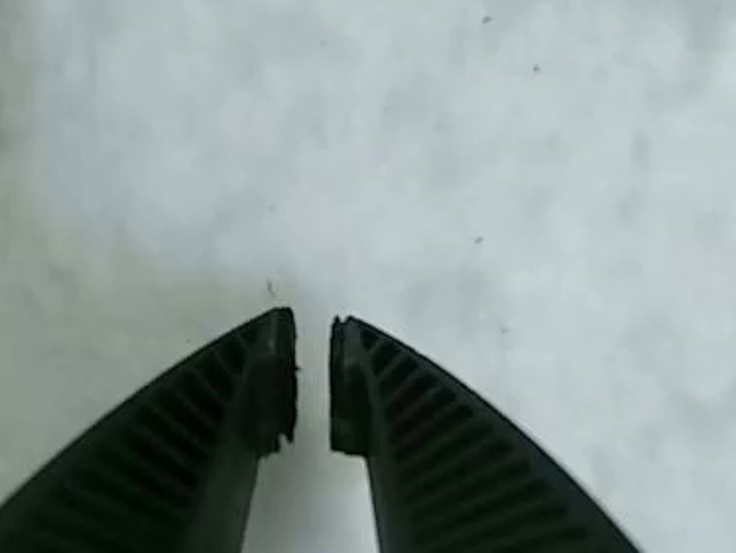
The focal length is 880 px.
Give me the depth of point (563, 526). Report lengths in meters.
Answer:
Roughly 0.093 meters from the viewpoint.
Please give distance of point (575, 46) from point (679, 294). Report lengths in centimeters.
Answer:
Somewhere around 5.1 centimeters.
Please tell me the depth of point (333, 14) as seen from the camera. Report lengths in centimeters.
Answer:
Approximately 16.4 centimeters.
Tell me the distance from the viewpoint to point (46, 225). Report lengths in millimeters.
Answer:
It's about 161 millimeters away.
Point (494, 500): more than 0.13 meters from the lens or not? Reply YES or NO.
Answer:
NO
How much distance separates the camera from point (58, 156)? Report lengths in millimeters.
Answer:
Roughly 161 millimeters from the viewpoint.
